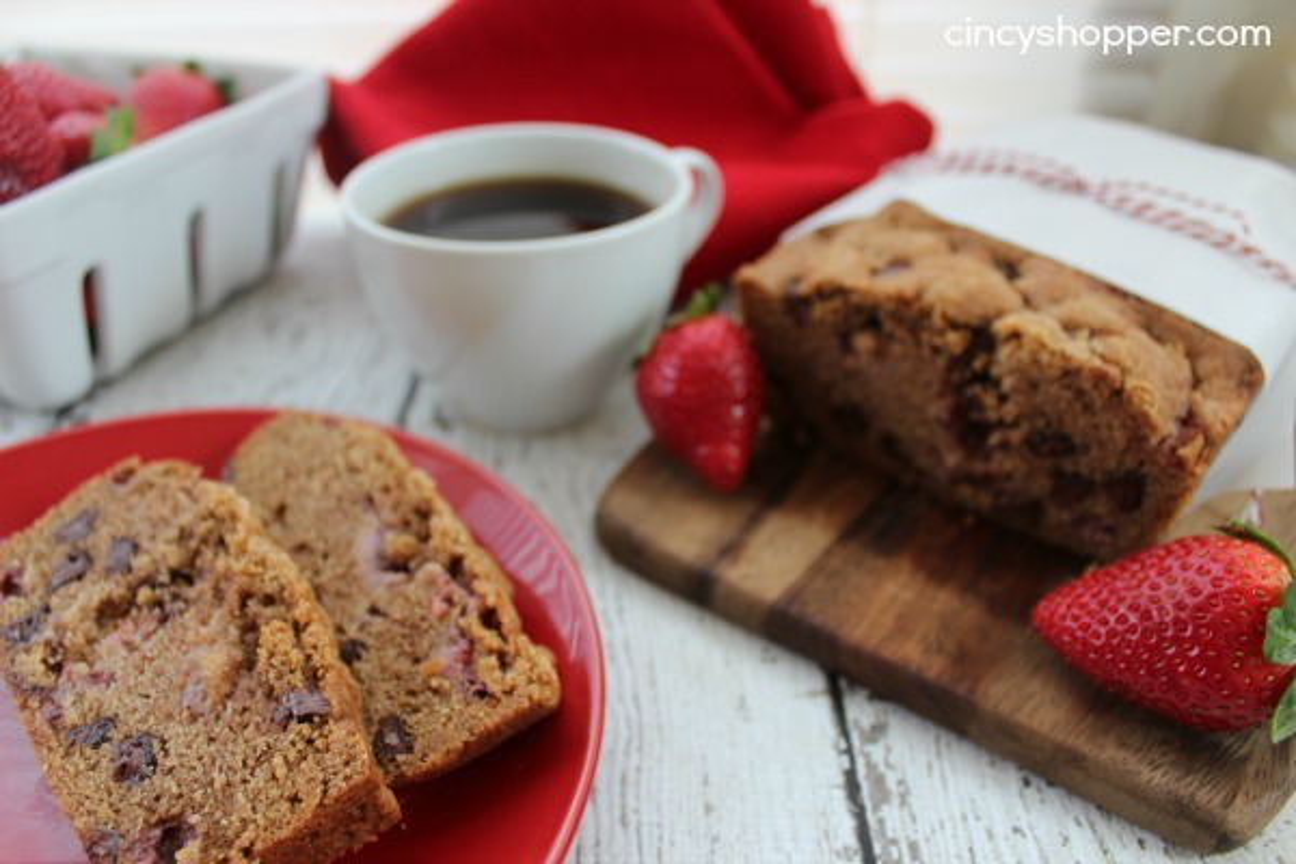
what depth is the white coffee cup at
~43.6 cm
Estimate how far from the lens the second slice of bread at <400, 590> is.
~38.5 cm
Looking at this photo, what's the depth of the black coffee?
~47.6 cm
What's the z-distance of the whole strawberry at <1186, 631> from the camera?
~36.7 cm
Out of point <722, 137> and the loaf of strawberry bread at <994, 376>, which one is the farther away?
Point <722, 137>
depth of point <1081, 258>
~43.7 cm
